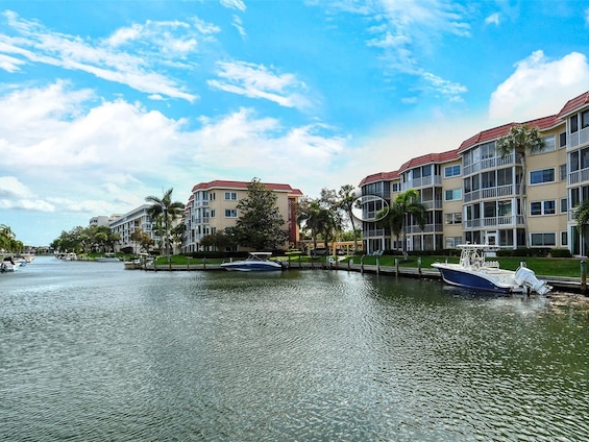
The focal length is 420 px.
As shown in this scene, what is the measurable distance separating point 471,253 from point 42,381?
33.3 metres

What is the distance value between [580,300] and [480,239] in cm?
2411

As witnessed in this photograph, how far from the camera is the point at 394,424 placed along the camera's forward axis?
9118 mm

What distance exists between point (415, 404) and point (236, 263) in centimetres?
5063

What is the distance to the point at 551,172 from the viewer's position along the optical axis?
135 ft

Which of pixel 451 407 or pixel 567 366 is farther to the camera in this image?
pixel 567 366

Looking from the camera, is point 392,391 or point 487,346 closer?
point 392,391

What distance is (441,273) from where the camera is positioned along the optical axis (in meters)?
37.6

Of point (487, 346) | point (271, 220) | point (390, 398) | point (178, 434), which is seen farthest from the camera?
point (271, 220)

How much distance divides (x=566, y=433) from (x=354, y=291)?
24360mm

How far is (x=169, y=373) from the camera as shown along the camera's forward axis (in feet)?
42.1

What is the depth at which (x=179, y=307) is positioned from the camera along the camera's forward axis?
26.0 metres

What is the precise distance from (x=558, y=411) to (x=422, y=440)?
367 centimetres

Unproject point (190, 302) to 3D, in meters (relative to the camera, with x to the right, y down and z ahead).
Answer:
(-6.87, 5.40, 27.84)

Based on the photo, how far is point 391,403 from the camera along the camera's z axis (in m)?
10.3

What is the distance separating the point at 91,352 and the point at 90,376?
2.94 m

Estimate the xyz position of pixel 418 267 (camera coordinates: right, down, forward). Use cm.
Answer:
(1241, 465, 4208)

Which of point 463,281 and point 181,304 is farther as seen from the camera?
point 463,281

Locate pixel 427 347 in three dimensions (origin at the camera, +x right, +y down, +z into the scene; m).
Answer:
(4.82, 4.58, 15.20)

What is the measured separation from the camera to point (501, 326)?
60.1ft

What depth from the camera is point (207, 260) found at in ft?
231

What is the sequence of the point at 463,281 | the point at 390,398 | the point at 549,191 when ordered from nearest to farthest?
the point at 390,398 < the point at 463,281 < the point at 549,191

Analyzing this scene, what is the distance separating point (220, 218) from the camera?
7834 cm
